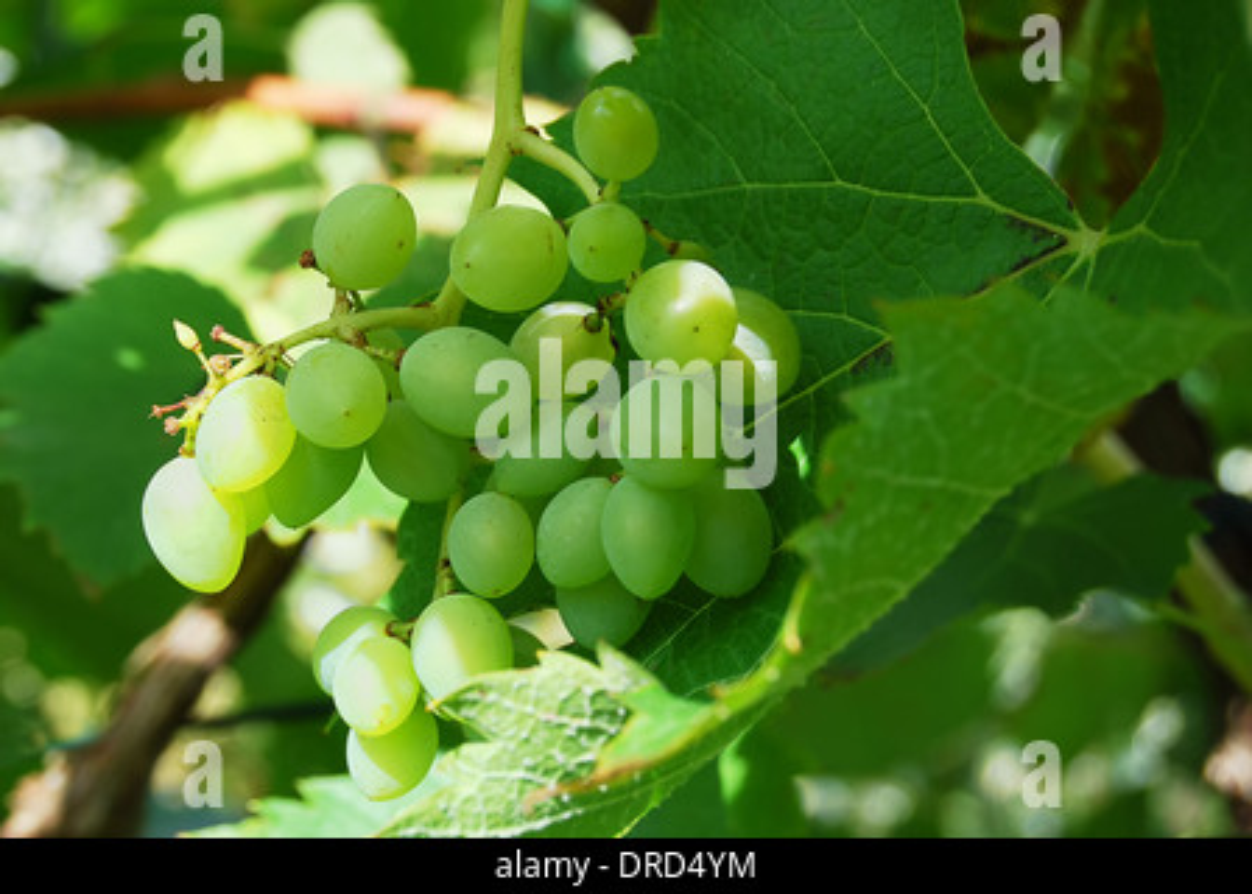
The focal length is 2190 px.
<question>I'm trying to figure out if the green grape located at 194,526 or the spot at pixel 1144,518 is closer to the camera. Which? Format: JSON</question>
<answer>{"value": "green grape located at 194,526"}</answer>
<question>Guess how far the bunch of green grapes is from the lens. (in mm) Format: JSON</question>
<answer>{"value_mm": 314}</answer>
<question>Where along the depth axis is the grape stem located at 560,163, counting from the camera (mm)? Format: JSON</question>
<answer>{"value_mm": 313}</answer>
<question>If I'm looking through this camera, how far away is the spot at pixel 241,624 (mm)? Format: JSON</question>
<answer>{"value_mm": 467}</answer>
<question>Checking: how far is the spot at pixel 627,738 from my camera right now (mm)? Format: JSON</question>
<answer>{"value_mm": 266}</answer>
